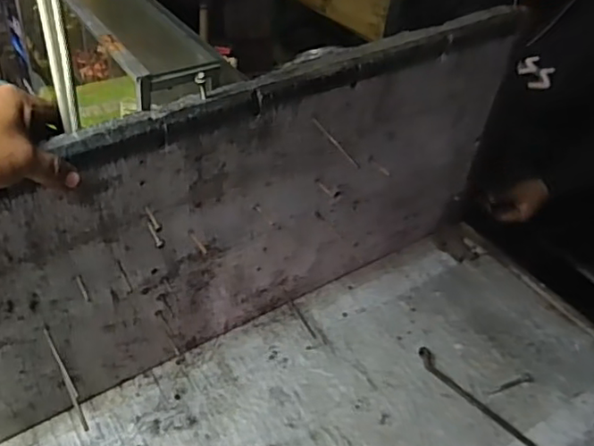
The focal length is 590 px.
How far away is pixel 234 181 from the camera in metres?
0.655

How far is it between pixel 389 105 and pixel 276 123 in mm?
170

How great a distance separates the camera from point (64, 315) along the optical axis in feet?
2.081

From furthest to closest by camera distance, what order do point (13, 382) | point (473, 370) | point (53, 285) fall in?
point (473, 370) → point (13, 382) → point (53, 285)

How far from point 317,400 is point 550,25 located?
28.24 inches

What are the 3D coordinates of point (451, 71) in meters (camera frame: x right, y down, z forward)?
(0.191, -0.196, 0.761)

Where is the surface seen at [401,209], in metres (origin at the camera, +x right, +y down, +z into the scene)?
(0.154, -0.026, 0.933)

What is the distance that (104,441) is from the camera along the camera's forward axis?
0.730 metres

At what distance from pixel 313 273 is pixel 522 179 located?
18.72 inches

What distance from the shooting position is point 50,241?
55.0 cm

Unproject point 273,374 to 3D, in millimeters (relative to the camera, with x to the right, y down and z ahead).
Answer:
(-37, 198, 825)

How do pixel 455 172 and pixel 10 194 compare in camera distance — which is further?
pixel 455 172

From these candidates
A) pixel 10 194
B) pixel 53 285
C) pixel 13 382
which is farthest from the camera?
pixel 13 382

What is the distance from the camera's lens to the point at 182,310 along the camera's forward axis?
2.487ft

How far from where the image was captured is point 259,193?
0.698 m

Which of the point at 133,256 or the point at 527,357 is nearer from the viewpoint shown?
the point at 133,256

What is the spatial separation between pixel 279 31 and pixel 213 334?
175.1 cm

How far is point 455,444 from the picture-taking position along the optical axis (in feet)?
2.606

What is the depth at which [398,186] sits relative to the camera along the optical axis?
871mm

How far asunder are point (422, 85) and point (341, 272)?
13.17 inches

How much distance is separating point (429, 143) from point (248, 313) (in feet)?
1.145

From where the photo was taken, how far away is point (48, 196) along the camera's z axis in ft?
1.690

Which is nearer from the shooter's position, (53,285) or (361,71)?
(53,285)
